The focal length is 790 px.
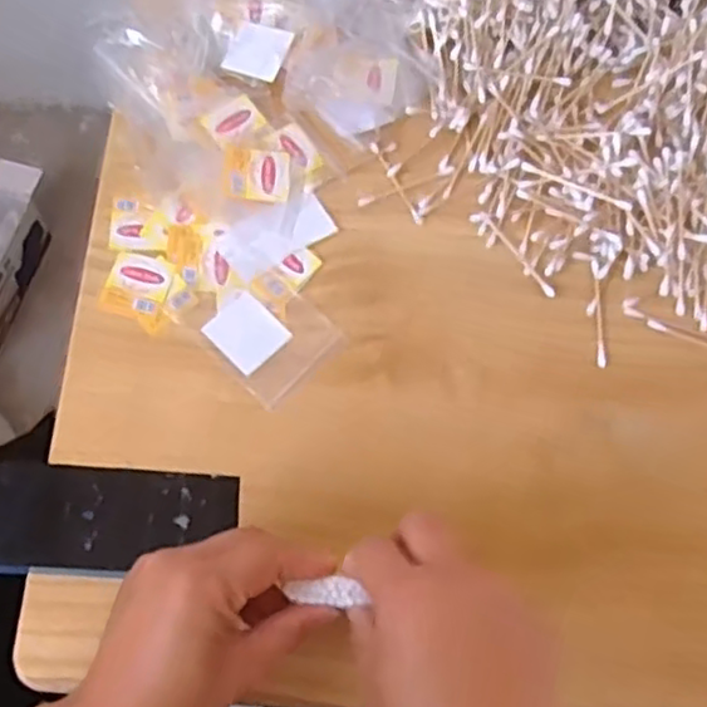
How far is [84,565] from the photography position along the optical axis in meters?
0.43

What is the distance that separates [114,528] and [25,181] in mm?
697

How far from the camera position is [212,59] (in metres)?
0.55

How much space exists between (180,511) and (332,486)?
0.09 metres

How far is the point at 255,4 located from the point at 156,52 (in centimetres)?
8.7

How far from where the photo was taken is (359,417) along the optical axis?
0.47m

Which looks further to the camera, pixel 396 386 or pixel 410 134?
pixel 410 134

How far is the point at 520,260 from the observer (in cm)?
52.2

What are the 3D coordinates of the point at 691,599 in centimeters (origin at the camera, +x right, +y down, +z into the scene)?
(18.9, 13.9, 47.3)

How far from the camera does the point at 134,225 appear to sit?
50.6 cm

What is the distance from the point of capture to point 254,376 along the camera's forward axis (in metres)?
0.48

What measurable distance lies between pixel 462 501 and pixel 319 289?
0.15 metres

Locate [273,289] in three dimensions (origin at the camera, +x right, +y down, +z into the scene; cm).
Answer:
(-5.1, -4.0, 49.7)

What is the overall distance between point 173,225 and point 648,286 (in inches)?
12.02

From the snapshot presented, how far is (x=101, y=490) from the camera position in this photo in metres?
0.44

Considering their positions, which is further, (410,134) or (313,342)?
(410,134)

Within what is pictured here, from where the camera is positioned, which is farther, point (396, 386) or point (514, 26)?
point (514, 26)

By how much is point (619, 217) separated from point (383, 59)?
19.0cm

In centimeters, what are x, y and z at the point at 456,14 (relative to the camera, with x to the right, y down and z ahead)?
(6.9, -23.0, 54.2)

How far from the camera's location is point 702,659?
469 millimetres

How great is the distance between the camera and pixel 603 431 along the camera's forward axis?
484 mm
